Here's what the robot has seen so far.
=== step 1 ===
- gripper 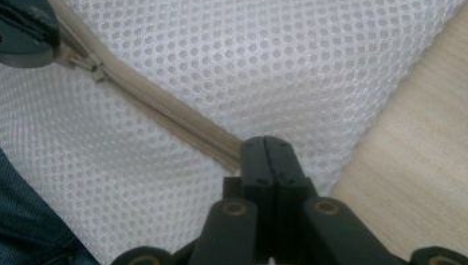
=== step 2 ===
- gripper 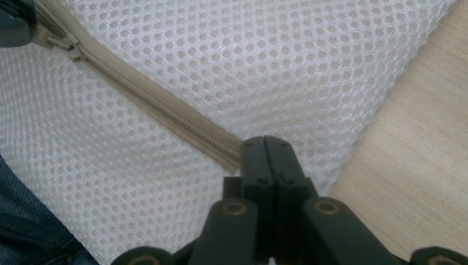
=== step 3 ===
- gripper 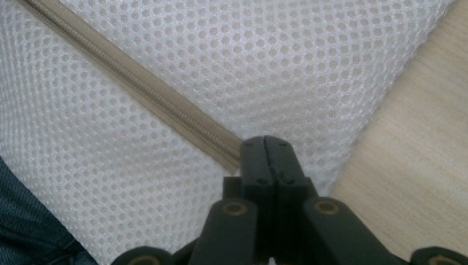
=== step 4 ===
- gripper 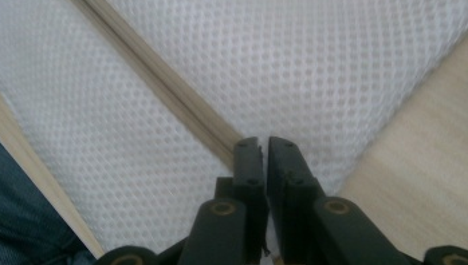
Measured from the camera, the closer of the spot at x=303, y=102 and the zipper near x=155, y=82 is the spot at x=303, y=102.
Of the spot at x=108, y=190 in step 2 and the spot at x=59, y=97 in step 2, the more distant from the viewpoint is the spot at x=59, y=97 in step 2.
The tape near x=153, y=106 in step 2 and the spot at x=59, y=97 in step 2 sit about 5.4 centimetres from each other.
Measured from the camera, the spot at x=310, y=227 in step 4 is 6.8 centimetres away.
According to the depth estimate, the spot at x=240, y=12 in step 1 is 12.5 centimetres from the camera.
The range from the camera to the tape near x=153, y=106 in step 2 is 10.4 centimetres.
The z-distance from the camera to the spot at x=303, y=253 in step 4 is 7.2 centimetres.
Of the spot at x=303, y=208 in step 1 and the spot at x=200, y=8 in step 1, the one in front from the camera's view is the spot at x=303, y=208 in step 1.
